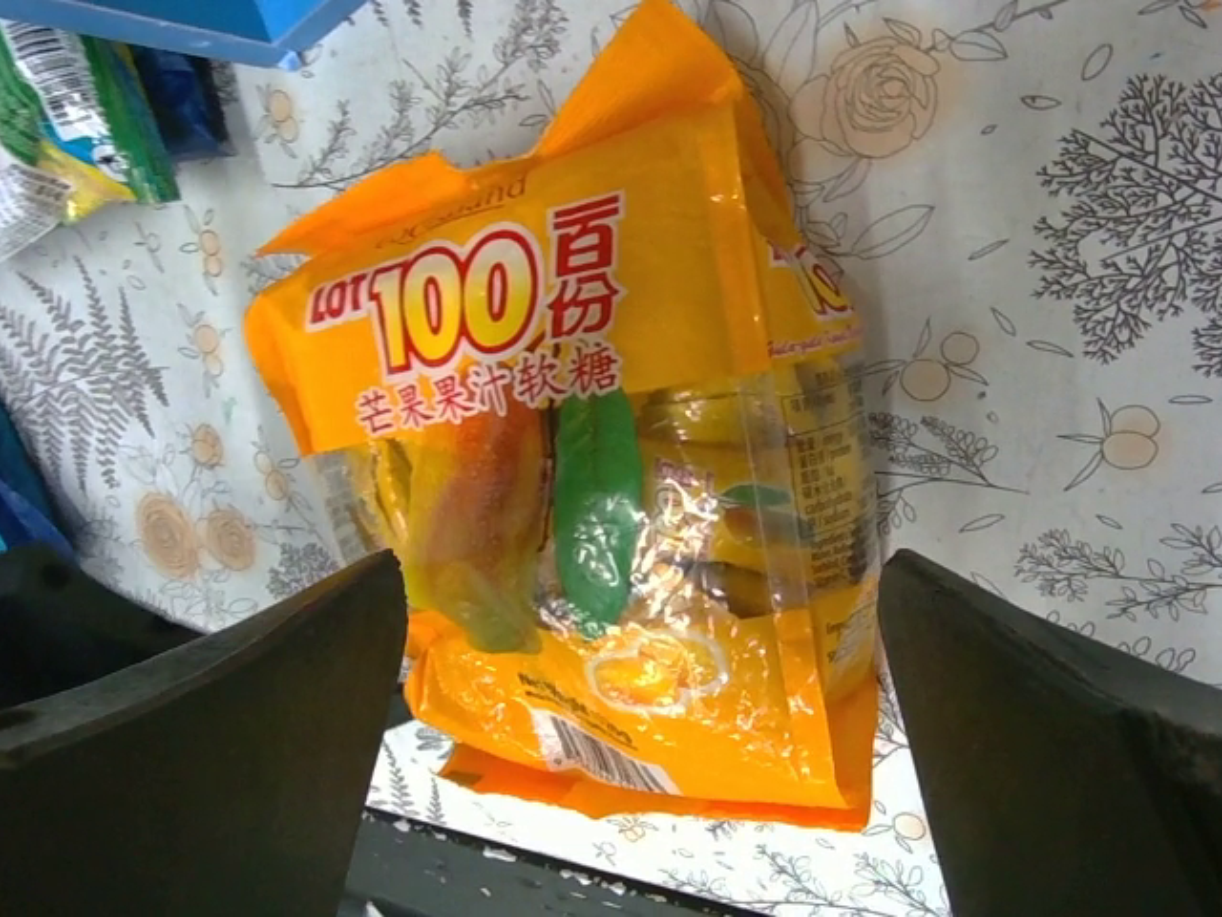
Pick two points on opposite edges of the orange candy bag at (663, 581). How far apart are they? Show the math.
Real span ≈ 16.6 cm
Edge pixels: (478, 168), (770, 818)
Span in pixels = √((770 - 478)² + (818 - 168)²) = 713 px
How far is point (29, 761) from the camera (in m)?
0.06
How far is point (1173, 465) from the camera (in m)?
0.18
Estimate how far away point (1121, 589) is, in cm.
19.5
